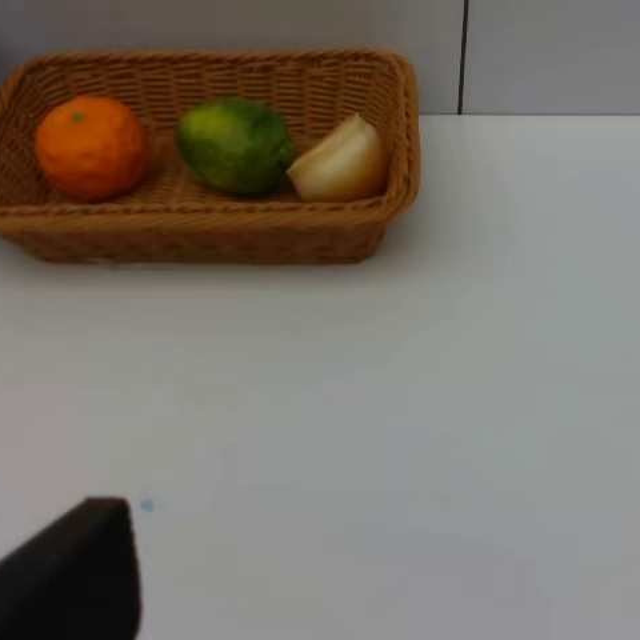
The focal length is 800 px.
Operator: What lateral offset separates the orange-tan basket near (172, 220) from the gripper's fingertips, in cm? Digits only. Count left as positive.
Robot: +14.3
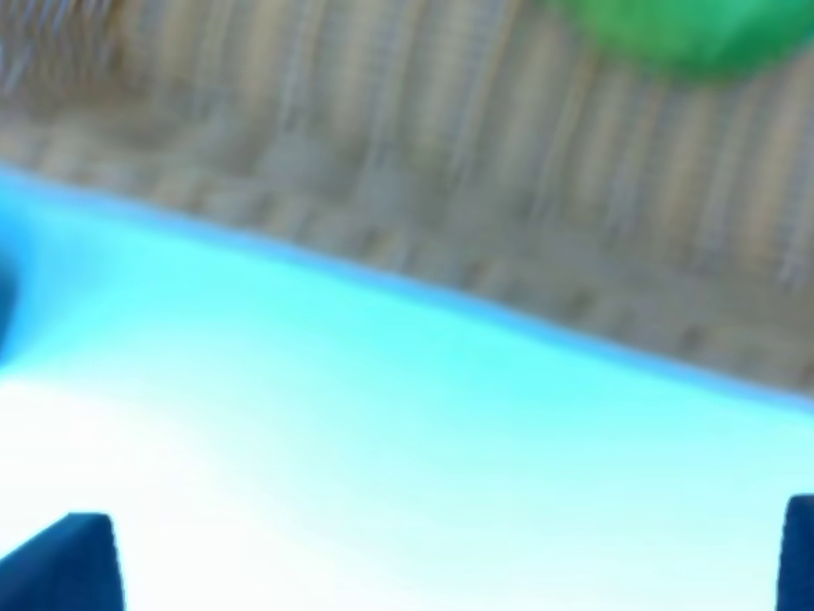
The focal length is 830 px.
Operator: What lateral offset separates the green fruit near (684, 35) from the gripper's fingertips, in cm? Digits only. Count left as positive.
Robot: -5.8
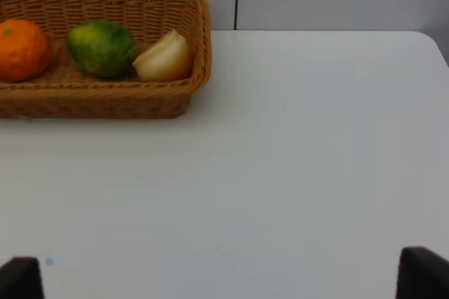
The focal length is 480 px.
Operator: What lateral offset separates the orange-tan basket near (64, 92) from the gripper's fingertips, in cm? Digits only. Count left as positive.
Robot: +14.3
